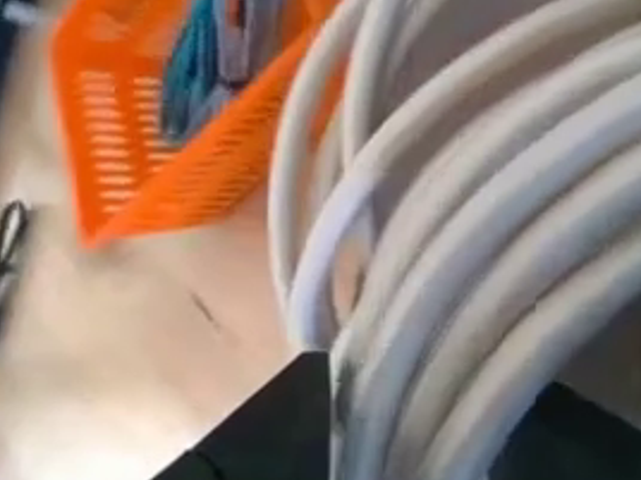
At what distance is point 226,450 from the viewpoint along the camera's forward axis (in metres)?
0.074

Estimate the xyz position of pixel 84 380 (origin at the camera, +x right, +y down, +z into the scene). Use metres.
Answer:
(-0.130, 0.078, 0.431)

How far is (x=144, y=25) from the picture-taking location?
35.2cm

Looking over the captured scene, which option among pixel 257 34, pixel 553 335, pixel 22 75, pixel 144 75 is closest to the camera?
pixel 553 335

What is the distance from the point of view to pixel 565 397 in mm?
88

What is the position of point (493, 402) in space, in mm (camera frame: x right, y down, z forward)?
(20, 18, 87)

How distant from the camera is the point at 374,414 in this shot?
95 millimetres

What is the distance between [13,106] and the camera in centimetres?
52.8

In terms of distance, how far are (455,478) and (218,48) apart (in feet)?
0.784

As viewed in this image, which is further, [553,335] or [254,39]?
[254,39]

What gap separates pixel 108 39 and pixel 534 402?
315 mm

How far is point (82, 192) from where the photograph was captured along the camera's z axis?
33.4 centimetres

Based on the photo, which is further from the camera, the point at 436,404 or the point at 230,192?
the point at 230,192

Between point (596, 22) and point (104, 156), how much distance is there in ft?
0.876

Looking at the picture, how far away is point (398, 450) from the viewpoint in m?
0.095

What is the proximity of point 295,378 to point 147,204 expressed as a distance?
223 millimetres

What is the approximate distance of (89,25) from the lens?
352 millimetres

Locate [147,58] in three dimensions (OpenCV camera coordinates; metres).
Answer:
(-0.080, -0.084, 0.364)

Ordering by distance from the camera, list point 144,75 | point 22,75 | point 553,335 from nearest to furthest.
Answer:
point 553,335
point 144,75
point 22,75

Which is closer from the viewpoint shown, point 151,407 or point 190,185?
point 190,185

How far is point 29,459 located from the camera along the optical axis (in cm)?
47.5
